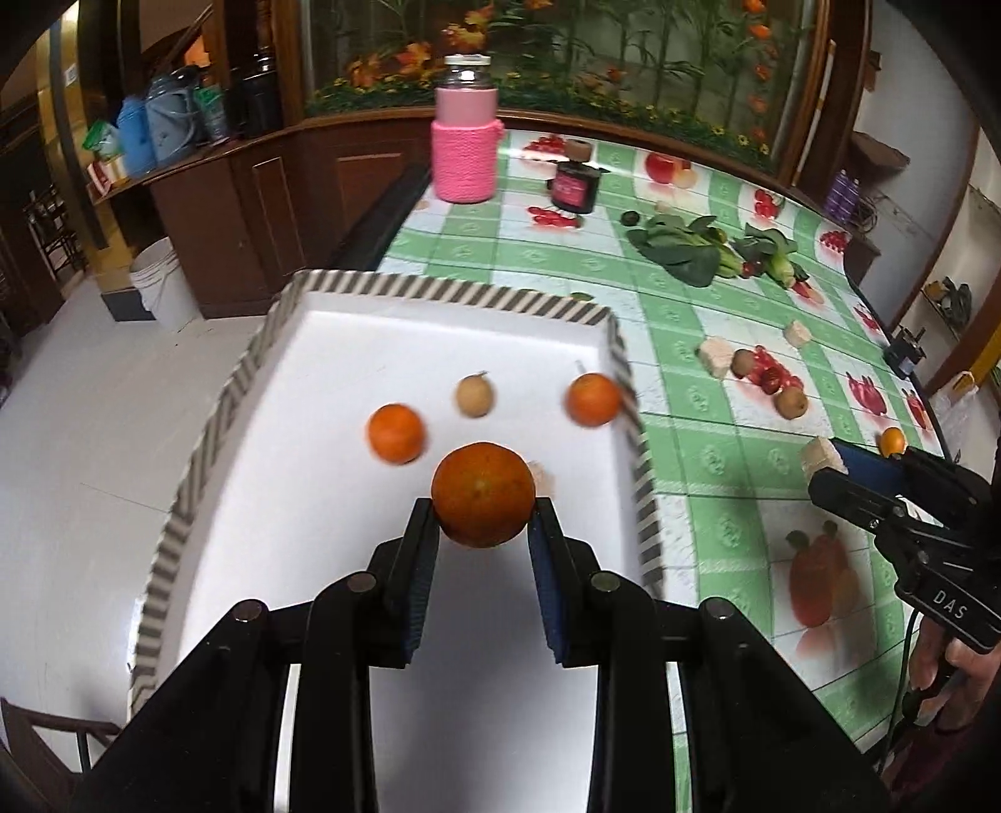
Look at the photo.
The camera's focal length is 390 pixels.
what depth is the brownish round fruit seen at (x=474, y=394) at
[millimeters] Its depth is about 214mm.
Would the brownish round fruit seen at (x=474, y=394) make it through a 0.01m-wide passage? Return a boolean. False
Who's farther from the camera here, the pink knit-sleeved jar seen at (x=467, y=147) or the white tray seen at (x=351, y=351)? The pink knit-sleeved jar is further.
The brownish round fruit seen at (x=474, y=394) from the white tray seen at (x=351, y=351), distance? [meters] approx 0.095m
